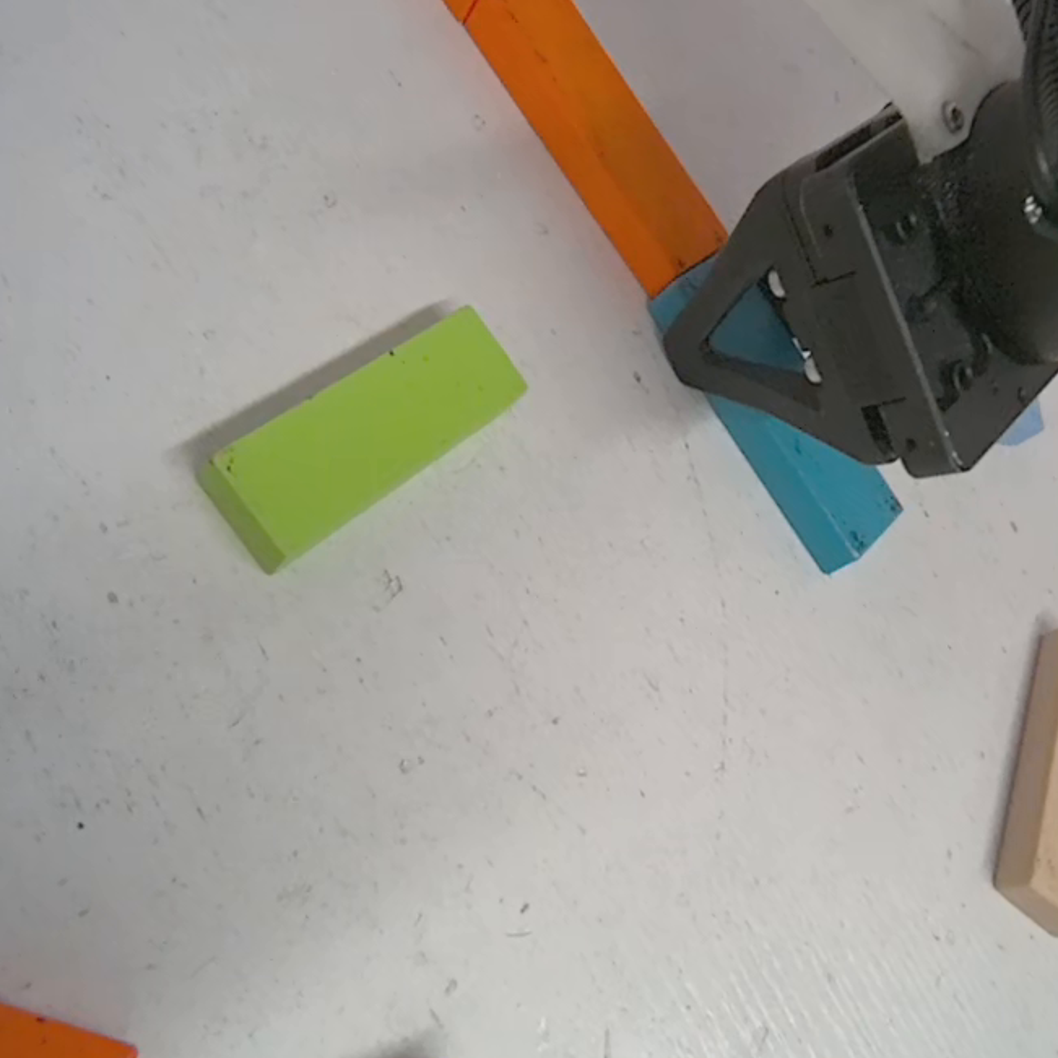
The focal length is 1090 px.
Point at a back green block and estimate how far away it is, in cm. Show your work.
Pixel: (311, 468)
Opposite edges: (331, 385), (398, 487)
Size in the image = √((398 - 331)² + (487 - 385)²) = 122 px
Actual size ≈ 2.6 cm
Distance = focal length · actual size / size in the image = 1090 · 2.6 / 122 = 23.2 cm
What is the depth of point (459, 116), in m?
0.299
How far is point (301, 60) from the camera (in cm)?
27.6
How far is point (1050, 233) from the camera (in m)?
0.206
